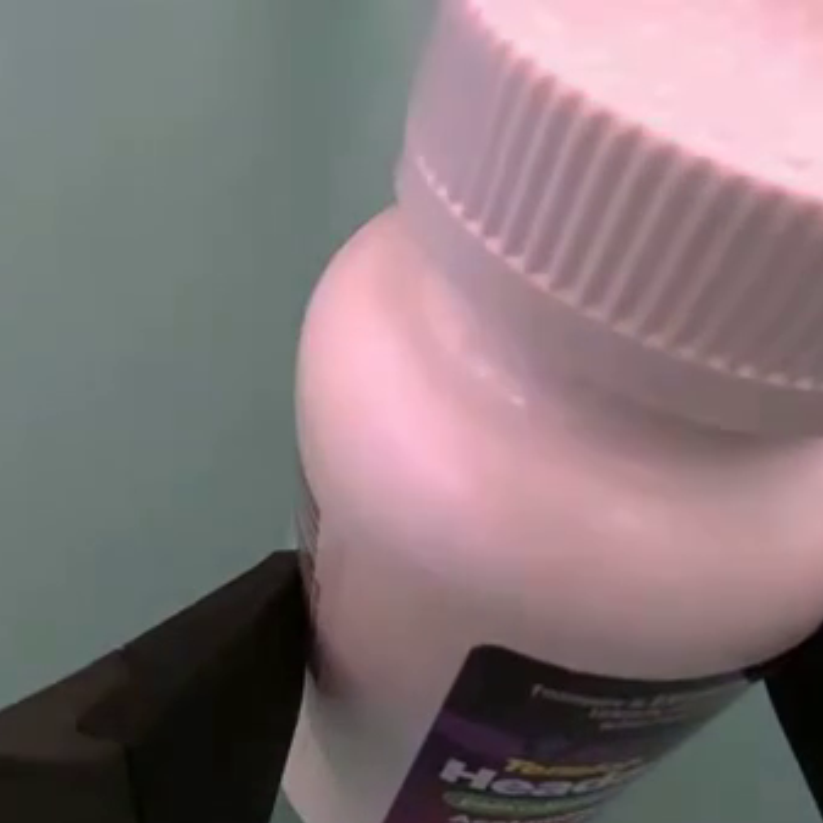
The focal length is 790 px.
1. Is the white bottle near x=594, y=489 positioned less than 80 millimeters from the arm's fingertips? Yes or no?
yes
